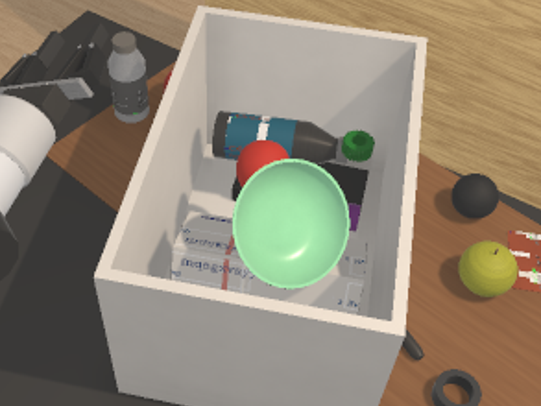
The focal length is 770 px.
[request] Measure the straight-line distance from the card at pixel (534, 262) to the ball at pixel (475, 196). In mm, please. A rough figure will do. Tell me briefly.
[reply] I get 106 millimetres.
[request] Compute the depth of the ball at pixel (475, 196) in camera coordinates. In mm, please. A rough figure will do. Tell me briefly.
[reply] Estimated at 949 millimetres.
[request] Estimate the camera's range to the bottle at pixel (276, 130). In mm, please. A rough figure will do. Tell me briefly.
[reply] The camera is 888 millimetres from the bottle at pixel (276, 130).
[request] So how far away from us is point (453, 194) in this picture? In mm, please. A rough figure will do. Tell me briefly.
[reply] About 971 millimetres from the camera.
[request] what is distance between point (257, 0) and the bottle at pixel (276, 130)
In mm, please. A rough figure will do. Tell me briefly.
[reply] Estimated: 688 millimetres.
